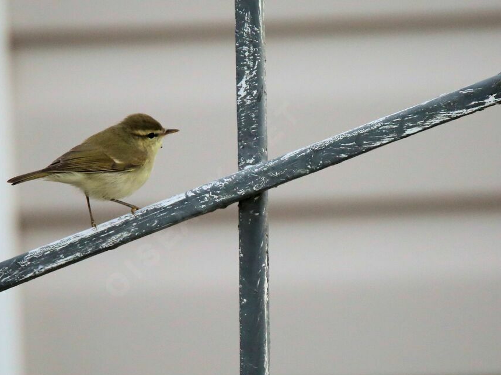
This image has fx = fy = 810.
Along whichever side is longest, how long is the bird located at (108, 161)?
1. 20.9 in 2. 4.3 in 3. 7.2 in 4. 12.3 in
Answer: 2
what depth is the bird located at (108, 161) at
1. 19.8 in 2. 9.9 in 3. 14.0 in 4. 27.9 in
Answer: 1
